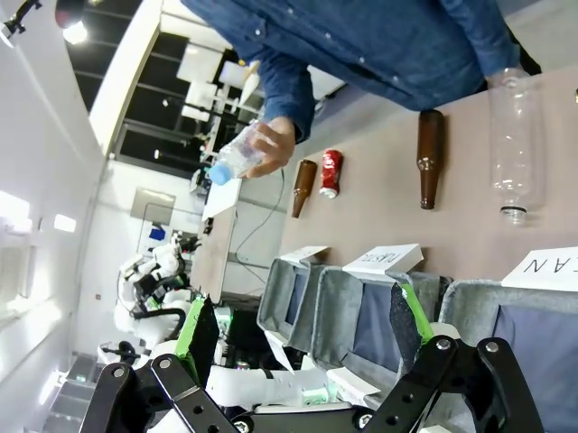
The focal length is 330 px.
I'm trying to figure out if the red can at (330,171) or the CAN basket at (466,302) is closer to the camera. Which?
The CAN basket is nearer the lens.

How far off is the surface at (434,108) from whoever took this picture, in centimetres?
Roughly 53.9 centimetres from the viewpoint.

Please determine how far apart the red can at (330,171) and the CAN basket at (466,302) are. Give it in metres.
Just about 0.506 metres.

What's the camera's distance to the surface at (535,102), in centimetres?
Estimated at 34.7 centimetres.

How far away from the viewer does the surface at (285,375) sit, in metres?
Maybe 0.909 metres.

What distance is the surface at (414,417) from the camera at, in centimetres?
Depth: 6.9 centimetres.

